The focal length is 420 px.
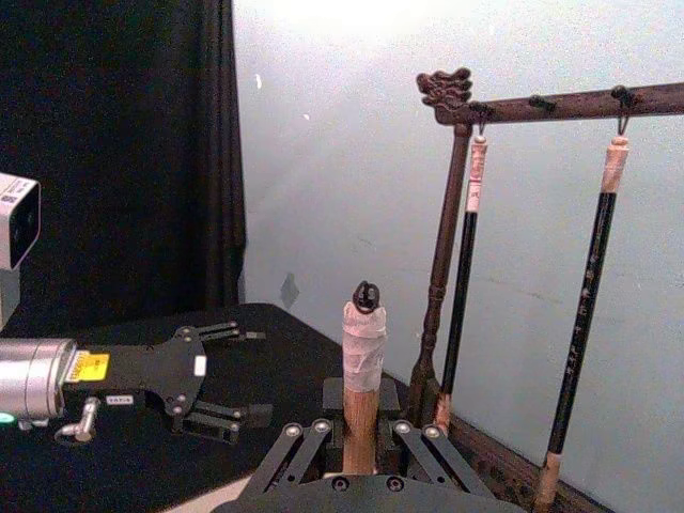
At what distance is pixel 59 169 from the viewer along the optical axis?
761mm

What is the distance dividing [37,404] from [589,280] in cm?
35.5

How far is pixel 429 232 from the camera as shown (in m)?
0.53

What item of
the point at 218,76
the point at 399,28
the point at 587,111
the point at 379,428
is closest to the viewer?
the point at 379,428

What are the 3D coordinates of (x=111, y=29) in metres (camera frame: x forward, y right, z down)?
(0.777, -0.425, -0.425)

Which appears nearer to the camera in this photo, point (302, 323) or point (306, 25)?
point (306, 25)

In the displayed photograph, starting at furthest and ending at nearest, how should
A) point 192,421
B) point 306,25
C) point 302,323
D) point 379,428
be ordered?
point 302,323, point 306,25, point 192,421, point 379,428

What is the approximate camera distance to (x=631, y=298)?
358 millimetres

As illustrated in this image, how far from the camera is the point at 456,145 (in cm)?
30.0

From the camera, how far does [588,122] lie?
1.219 feet

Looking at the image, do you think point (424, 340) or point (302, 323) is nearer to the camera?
point (424, 340)

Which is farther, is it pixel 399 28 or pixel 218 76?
pixel 218 76

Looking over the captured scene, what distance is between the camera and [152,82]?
0.83 meters

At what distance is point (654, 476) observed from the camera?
35.6 centimetres

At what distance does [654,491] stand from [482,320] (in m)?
0.21

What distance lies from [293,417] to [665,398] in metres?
0.36

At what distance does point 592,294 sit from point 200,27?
3.011ft

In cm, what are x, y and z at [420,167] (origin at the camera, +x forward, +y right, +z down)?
(53.2, 10.2, -11.3)

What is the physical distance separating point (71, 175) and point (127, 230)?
13.9 centimetres

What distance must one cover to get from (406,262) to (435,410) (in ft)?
0.89

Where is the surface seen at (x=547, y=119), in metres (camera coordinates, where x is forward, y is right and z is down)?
(0.247, 0.123, -0.082)

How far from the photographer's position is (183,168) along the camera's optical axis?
89.1cm

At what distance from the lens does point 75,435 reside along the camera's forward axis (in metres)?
0.28
